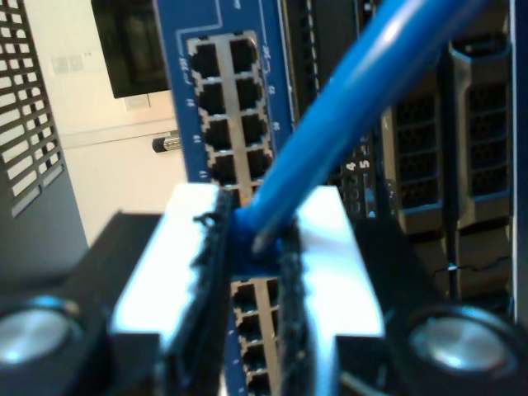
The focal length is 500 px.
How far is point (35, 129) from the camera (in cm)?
50.4
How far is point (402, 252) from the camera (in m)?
0.08
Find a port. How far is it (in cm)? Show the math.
Position in the image: (244, 300)
Edge pixels: (242, 286), (246, 312)
Apparent size = √((246 - 242)² + (312 - 286)²) = 26 px
Real size ≈ 1.2 cm
Distance = focal length × real size / apparent size = 500 × 1.2 / 26 = 23.1 cm
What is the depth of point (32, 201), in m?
0.46
